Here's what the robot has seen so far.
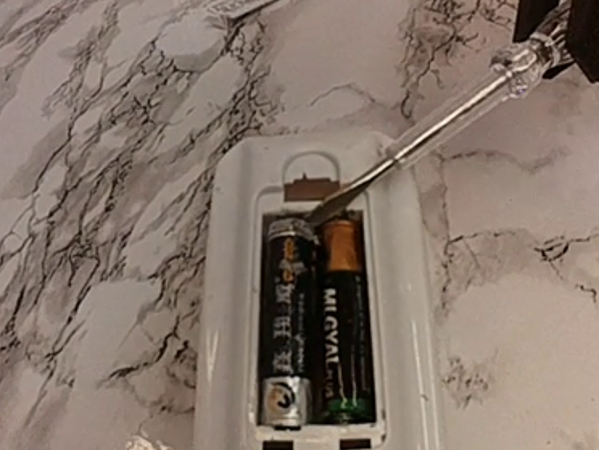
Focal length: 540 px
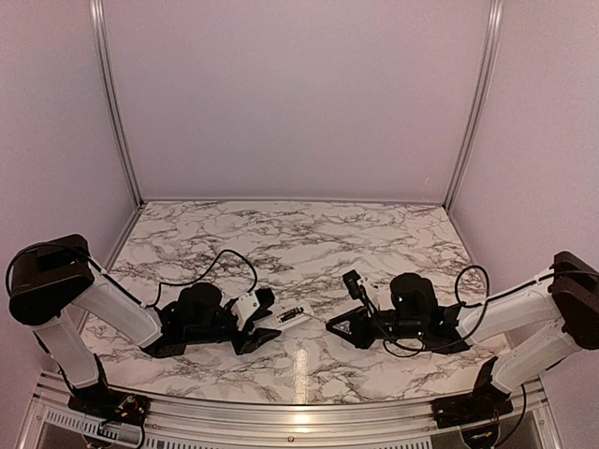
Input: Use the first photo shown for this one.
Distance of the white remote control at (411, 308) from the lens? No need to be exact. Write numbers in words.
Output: one hundred four millimetres
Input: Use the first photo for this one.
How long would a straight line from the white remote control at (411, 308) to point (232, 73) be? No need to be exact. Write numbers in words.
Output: one hundred ninety-five millimetres
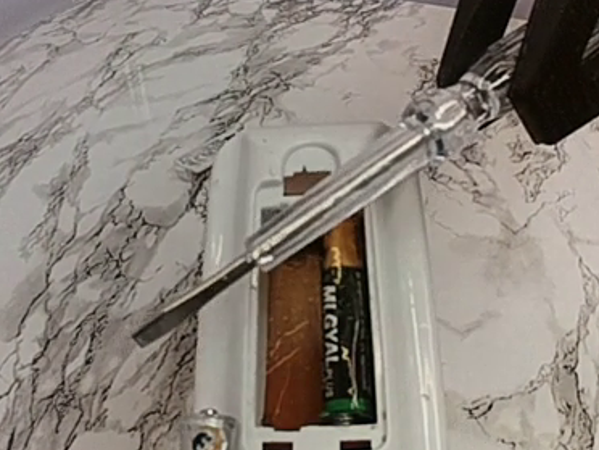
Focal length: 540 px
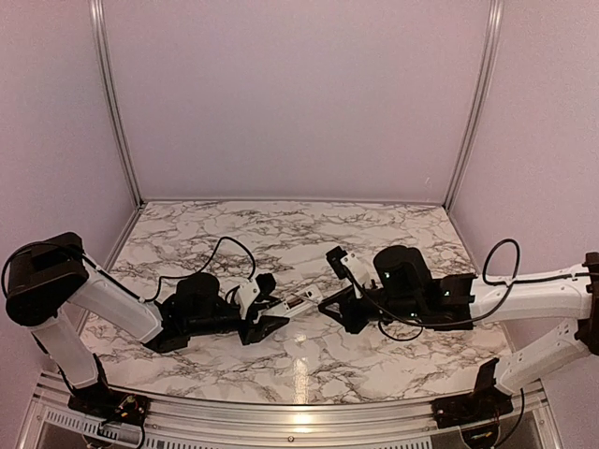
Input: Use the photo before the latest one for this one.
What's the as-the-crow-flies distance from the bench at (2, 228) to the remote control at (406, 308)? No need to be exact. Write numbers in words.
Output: two hundred ninety-two millimetres
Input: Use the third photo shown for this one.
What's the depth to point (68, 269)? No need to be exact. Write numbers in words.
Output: two hundred seventy-nine millimetres
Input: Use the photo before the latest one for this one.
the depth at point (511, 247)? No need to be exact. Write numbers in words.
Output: two hundred seventy-eight millimetres
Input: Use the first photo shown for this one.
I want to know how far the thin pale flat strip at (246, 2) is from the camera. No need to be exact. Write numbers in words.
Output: three hundred eight millimetres
